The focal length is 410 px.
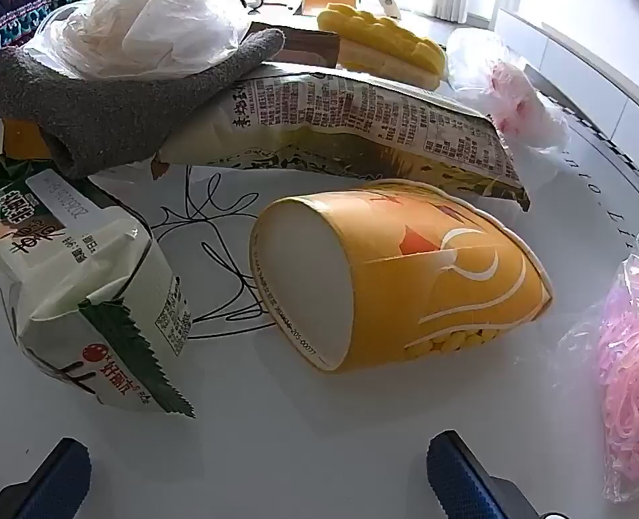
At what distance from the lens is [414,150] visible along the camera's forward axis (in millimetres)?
179

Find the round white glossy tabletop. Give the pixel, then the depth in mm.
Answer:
(292, 511), 97 mm

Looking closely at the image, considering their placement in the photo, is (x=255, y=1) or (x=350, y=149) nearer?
(x=350, y=149)

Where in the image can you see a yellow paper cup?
(412, 284)

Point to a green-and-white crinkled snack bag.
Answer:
(85,291)

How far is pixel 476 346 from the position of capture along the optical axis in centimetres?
14.4

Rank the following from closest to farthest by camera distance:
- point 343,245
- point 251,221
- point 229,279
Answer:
point 343,245 → point 229,279 → point 251,221

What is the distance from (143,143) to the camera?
116 millimetres

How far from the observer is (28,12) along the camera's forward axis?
3.462 feet

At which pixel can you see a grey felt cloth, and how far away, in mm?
(119,111), 106 mm

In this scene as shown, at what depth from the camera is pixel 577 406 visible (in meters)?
0.130

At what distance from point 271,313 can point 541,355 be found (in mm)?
108

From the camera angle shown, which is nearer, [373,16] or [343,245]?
[343,245]

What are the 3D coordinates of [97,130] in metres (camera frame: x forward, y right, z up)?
(0.102, -0.062, 0.040)

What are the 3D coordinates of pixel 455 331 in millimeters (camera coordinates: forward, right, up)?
(115, 40, -20)

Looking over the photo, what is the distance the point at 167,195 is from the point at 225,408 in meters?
0.114

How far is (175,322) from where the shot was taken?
4.21 inches

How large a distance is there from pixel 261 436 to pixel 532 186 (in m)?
0.221

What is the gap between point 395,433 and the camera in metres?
0.117

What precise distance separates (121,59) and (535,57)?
211.2 cm

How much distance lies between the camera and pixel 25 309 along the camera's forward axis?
7.3cm
